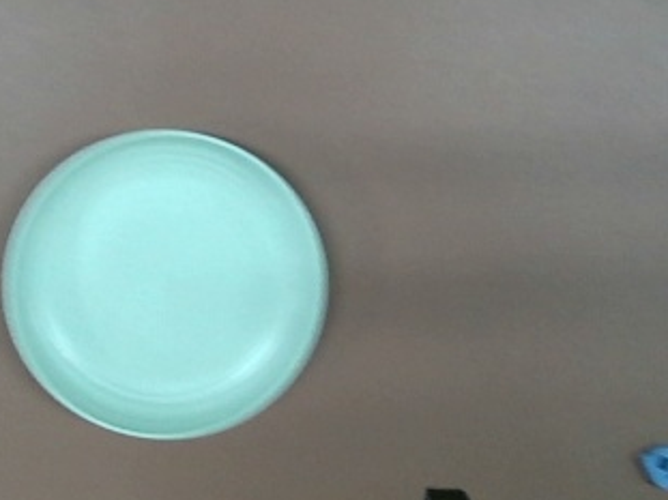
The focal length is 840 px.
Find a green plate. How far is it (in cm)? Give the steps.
Location: (166, 260)
Edge pixels: (3, 285), (325, 285)
Apparent size = 325 - 3 = 322 px
Actual size ≈ 20.2 cm
Depth = focal length · actual size / apparent size = 840 · 20.2 / 322 = 52.7 cm
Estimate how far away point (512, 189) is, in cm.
55.8
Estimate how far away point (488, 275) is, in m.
0.57
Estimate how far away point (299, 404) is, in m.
0.57
